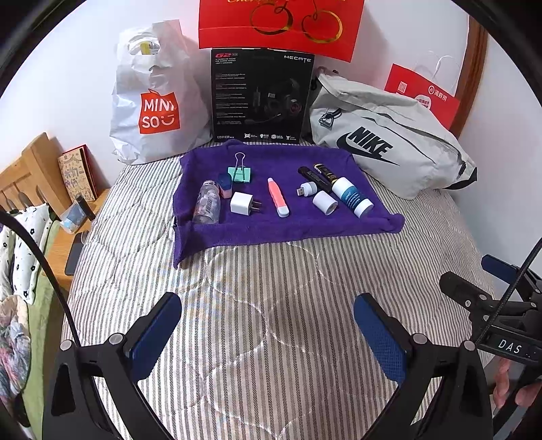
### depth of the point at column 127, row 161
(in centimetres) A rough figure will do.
38

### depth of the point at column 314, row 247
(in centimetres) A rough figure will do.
30

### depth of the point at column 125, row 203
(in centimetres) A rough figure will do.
33

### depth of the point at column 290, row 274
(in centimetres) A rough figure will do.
27

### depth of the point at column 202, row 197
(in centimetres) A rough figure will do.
29

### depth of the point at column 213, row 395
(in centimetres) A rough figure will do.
17

